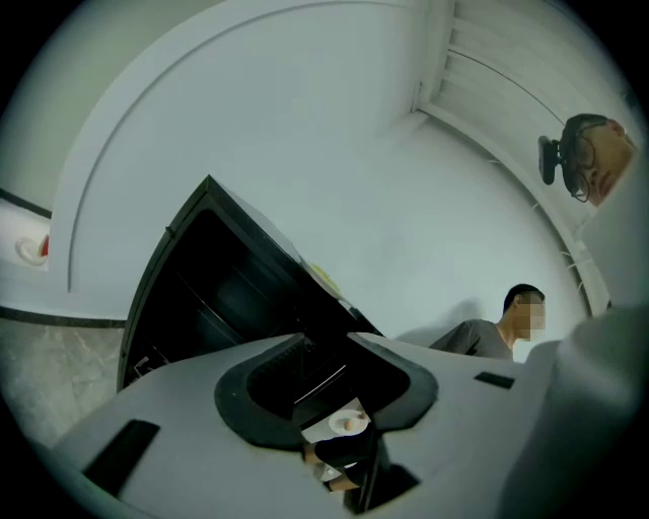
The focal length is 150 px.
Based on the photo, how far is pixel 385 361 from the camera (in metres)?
0.064

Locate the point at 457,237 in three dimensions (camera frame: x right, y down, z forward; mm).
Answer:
(913, -142, 872)

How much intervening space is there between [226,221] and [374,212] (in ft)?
2.878

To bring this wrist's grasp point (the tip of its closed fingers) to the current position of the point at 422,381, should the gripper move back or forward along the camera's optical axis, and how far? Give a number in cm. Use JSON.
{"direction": "back", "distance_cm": 6.4}

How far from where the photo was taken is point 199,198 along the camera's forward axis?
0.185 metres

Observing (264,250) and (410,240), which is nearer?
(264,250)

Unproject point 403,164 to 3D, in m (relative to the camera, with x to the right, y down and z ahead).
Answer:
(0.559, -0.685, 0.953)

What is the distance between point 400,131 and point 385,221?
879 millimetres

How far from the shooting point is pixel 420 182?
0.932m

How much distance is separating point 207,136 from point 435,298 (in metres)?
1.372

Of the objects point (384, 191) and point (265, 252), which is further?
point (384, 191)

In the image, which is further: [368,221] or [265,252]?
[368,221]

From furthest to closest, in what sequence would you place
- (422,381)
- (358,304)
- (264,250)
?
1. (358,304)
2. (264,250)
3. (422,381)

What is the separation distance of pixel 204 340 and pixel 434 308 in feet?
3.991

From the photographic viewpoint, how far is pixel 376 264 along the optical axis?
0.892 m

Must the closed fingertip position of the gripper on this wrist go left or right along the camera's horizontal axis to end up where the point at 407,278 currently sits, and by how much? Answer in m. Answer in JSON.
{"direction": "right", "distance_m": 0.486}

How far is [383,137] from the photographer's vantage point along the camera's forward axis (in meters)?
0.984

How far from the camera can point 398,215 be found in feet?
2.993

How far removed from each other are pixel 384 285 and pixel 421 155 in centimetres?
105.7

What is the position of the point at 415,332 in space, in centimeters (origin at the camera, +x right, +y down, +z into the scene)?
(56.4, 48.0, 84.0)

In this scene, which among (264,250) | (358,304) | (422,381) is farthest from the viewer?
(358,304)

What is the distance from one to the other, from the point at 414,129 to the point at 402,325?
5.246 ft

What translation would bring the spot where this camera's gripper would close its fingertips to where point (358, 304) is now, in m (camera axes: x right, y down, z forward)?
(0.180, 0.224, 0.766)

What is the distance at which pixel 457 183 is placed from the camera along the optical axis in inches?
36.09

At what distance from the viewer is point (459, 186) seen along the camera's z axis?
914mm

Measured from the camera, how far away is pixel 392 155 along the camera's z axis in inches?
37.99

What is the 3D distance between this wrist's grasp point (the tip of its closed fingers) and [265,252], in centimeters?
15.0
